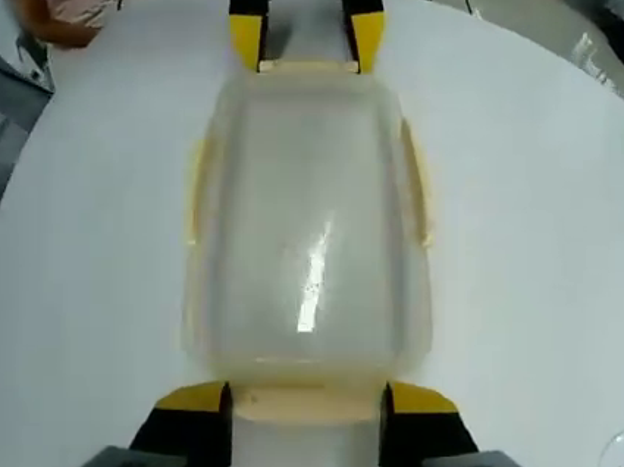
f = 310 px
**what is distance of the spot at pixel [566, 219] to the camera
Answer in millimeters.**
187

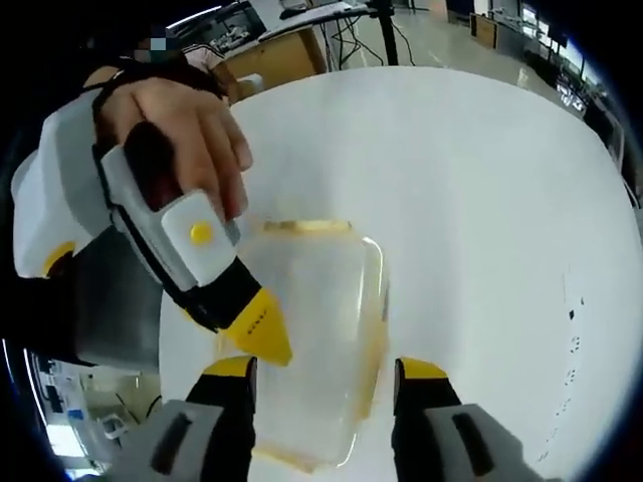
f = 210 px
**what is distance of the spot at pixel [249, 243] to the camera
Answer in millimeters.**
242

